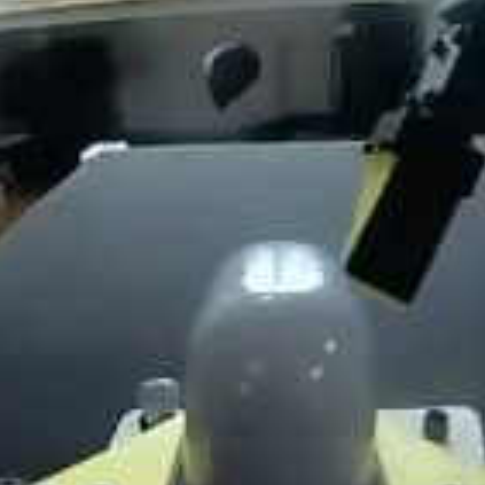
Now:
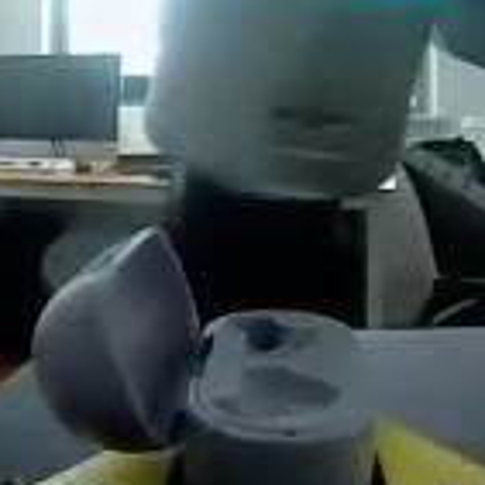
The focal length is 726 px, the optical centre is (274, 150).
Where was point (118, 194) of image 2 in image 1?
[160, 8]
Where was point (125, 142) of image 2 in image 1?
out of view
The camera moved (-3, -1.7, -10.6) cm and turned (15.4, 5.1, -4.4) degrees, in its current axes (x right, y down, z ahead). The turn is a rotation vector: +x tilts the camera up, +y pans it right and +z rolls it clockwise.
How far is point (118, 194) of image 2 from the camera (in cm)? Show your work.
Same point in image 1: (160, 8)
Lens distortion: small
Without the rotation = (160, 8) rotated by (-15.4, -5.1, 4.4) degrees = (99, 193)
Parallax in x = 99 - 118 = -19 px
Pixels from centre = 99 - 274 = -175 px
Depth = (focal length * move right - pixels from centre * move ahead) / parallax = (726 * (-3) - (-175) * (-10.6)) / (-19) = (-2178 - 1855) / (-19) = -4033 / (-19) = 212.3 cm
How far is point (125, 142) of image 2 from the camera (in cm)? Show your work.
Same point in image 1: out of view, so can't triangulate
Depth by eye ~ 260.7 cm
